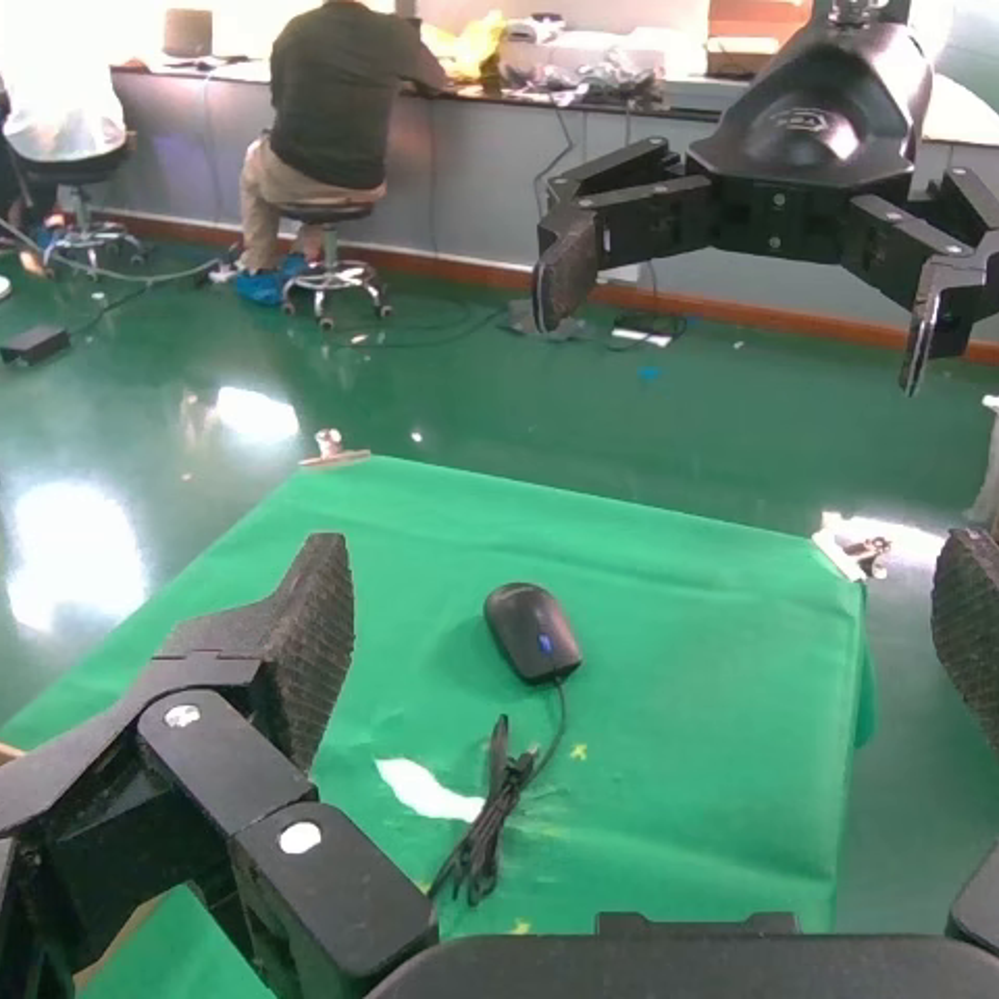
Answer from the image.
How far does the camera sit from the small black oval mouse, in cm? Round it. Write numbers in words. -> seventy-one centimetres
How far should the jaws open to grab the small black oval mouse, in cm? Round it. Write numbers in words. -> six centimetres
